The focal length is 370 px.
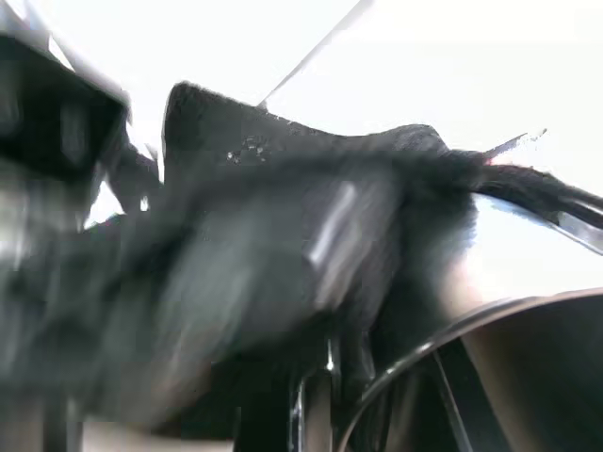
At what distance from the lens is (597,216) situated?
0.08m
